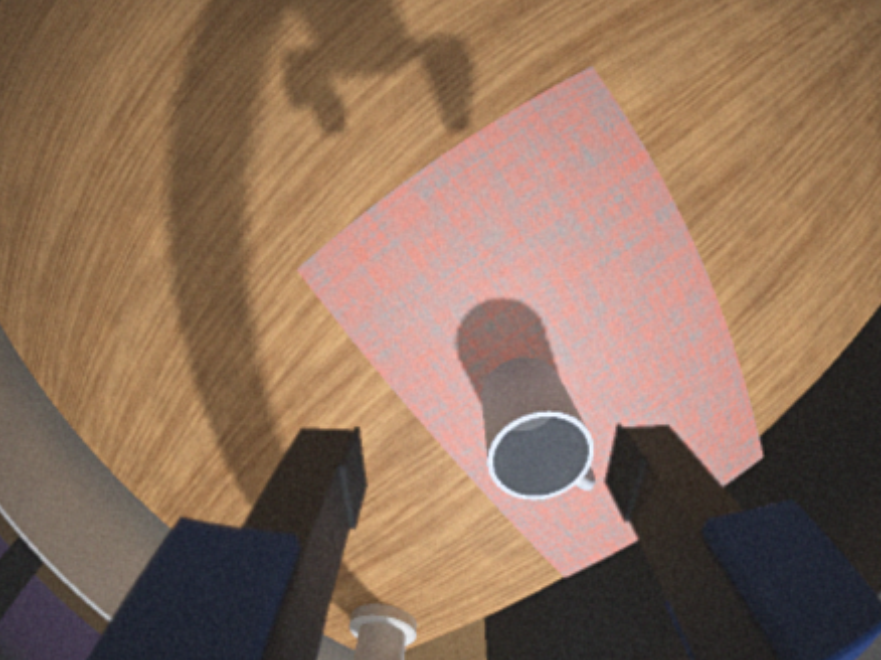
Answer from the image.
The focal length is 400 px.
In the wrist-mounted camera's picture, how far above or below the tool's aim does the surface at <202, 481> appear? [centimetres] -> down 19.8 cm
In the wrist-mounted camera's picture, how far above or below the tool's aim does the surface at <103, 246> appear? [centimetres] -> up 6.8 cm
sideways offset the mug vs gripper
[centimetres] -> right 5.6 cm
Which way, and how far, should the hand shift sideways to be centered on the surface at <103, 246>? [centimetres] -> left 35.4 cm
What's the horizontal offset of the surface at <202, 481> from the tool tip in this view? [centimetres] -> left 29.4 cm
How far forward must the end effector still travel before its fingertips come level with the mug? [centimetres] -> around 18.6 cm
In this picture, how far from the camera is the surface at <103, 246>? [centimetres] -> around 27.2 cm
